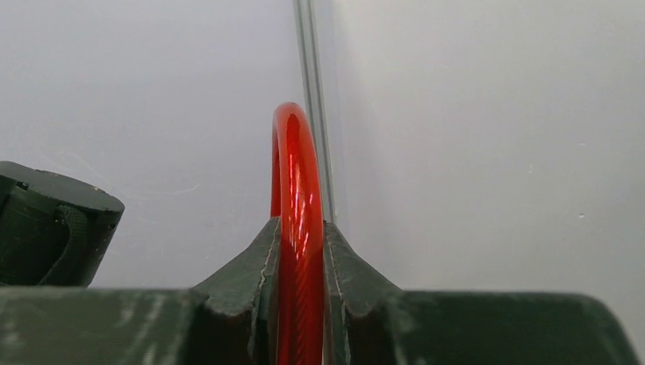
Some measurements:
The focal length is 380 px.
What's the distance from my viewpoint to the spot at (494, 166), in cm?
Its depth is about 60.2 centimeters.

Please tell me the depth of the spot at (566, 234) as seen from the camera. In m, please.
The depth is 0.558 meters.

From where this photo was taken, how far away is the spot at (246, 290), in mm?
Estimated at 80 millimeters.

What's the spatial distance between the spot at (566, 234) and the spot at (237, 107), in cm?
My estimate is 57.2 centimeters.

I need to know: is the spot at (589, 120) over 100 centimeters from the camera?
no

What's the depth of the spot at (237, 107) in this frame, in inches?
Roughly 27.4 inches.

